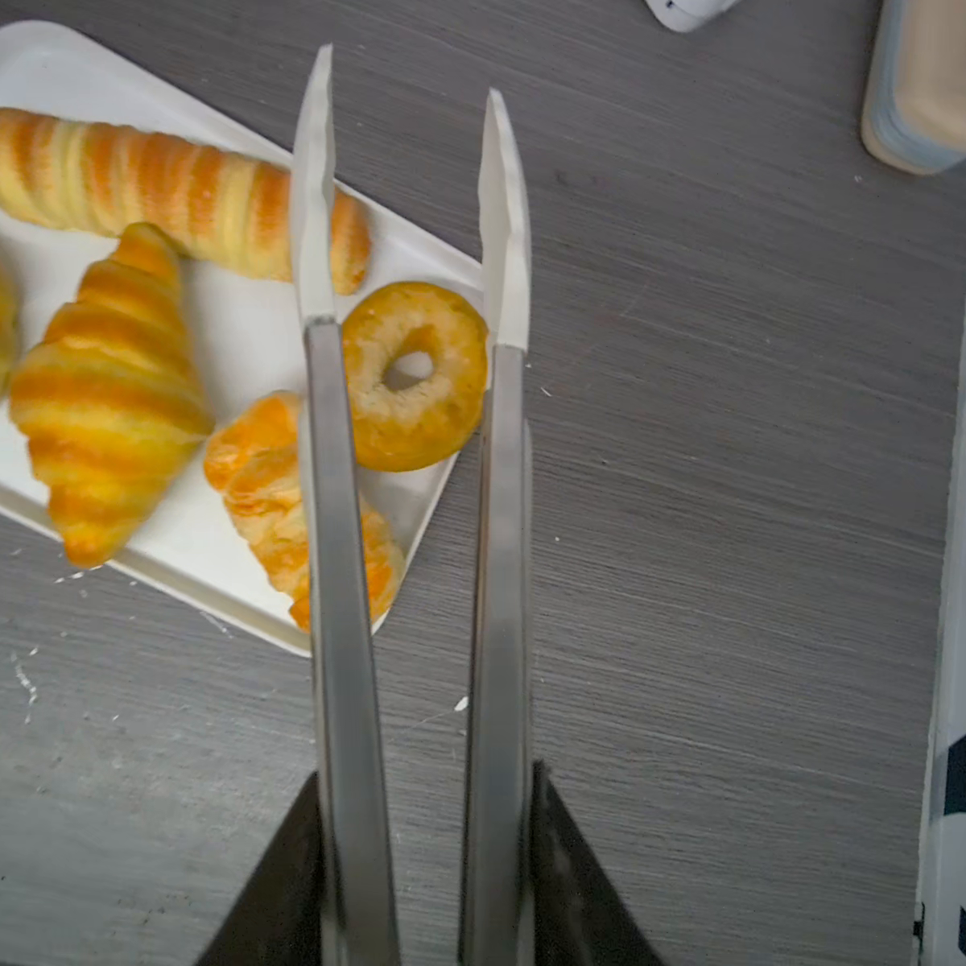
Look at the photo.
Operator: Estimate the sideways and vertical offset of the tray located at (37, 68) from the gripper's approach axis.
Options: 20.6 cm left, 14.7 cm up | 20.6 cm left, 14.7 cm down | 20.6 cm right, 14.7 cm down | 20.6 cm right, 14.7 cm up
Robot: 20.6 cm left, 14.7 cm up
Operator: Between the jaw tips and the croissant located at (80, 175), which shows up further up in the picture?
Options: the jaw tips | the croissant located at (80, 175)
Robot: the croissant located at (80, 175)
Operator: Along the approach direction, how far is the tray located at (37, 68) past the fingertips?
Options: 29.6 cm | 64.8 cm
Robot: 29.6 cm
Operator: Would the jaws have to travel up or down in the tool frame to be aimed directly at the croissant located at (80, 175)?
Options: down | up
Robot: up
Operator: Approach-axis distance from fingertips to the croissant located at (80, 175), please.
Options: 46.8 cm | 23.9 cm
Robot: 23.9 cm
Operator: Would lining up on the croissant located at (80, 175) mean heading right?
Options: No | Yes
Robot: No
